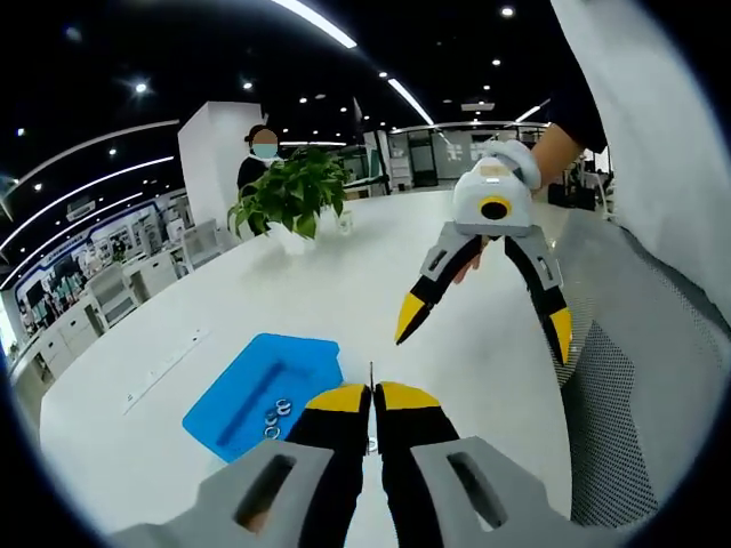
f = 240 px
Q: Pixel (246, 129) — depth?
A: About 270.5 cm.
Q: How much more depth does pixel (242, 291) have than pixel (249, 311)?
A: About 10.3 cm.
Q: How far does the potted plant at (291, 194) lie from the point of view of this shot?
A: About 61.1 cm.
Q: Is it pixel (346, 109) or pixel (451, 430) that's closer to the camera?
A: Pixel (451, 430).
